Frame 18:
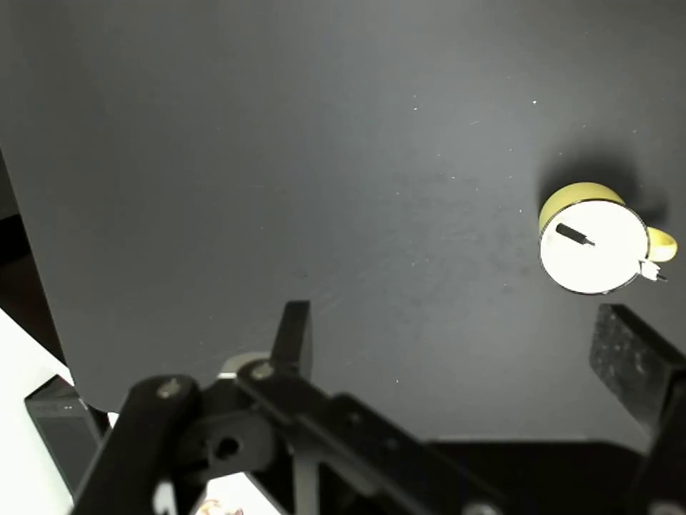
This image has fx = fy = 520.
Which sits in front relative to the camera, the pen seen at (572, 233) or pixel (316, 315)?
the pen seen at (572, 233)

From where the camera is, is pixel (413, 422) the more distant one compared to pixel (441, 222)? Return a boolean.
true

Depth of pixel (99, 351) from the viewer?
about 859 mm

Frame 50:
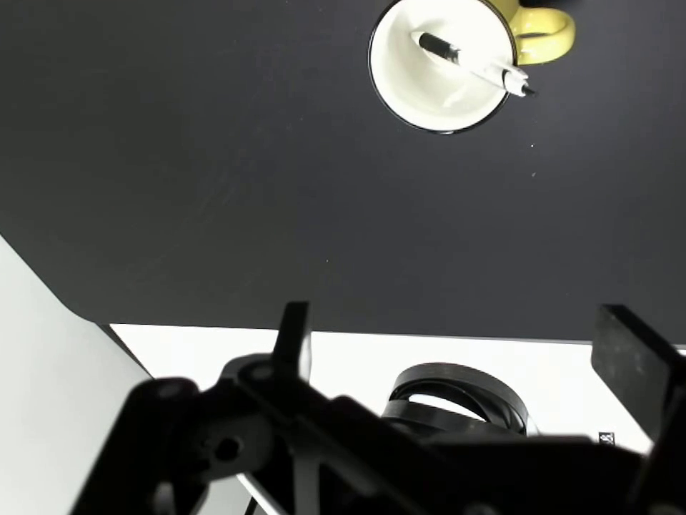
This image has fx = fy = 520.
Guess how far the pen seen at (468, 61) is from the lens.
about 347 mm

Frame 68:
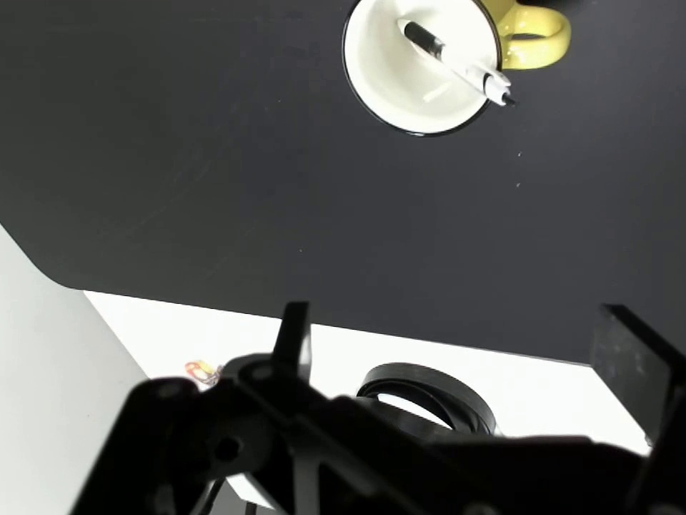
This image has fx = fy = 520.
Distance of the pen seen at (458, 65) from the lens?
about 306 mm

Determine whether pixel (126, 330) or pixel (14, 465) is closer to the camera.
pixel (126, 330)

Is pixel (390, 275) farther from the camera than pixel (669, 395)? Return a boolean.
true

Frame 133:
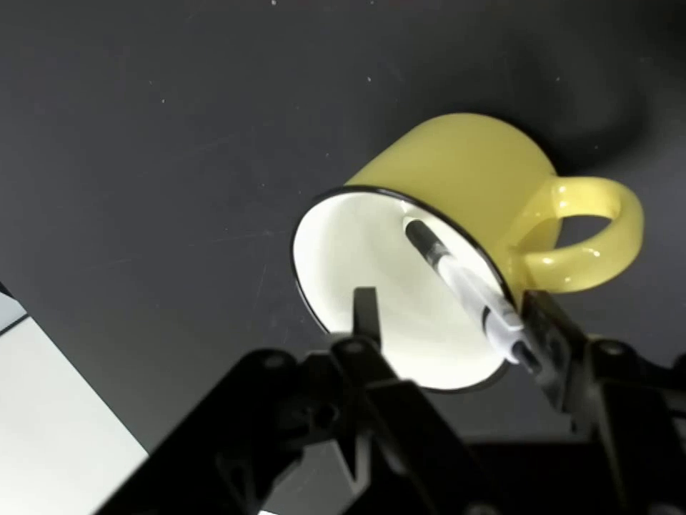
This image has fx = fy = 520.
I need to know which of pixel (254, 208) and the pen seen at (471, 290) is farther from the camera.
pixel (254, 208)

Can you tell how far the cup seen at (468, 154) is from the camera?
about 191 mm

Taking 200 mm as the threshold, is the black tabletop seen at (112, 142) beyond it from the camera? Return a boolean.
true

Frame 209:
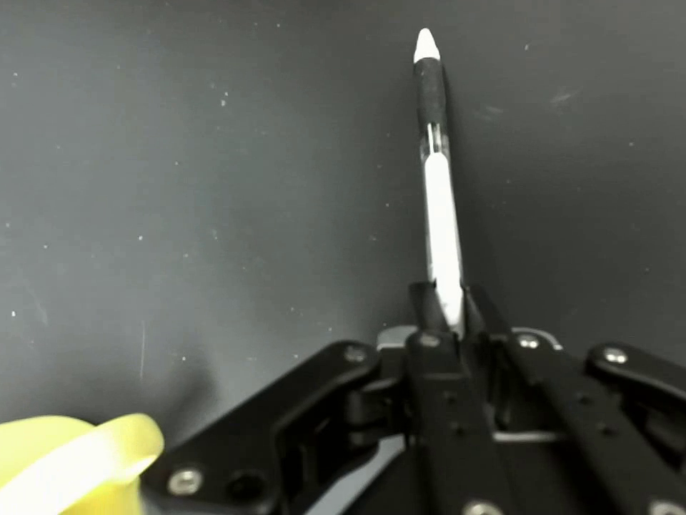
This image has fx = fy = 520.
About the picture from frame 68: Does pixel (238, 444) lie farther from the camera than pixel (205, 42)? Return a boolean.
false

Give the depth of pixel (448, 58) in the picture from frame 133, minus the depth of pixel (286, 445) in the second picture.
124 mm

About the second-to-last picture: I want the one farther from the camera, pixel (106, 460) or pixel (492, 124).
pixel (106, 460)

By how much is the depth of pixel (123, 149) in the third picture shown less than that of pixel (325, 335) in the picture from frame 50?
143 mm

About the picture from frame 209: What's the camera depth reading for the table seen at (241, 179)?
about 227 mm

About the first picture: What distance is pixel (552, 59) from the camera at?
about 511 mm

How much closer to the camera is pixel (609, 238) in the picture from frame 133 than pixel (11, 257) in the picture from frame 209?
84 mm

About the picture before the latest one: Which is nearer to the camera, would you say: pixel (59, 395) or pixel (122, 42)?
pixel (122, 42)

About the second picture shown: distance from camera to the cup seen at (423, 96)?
about 369 mm

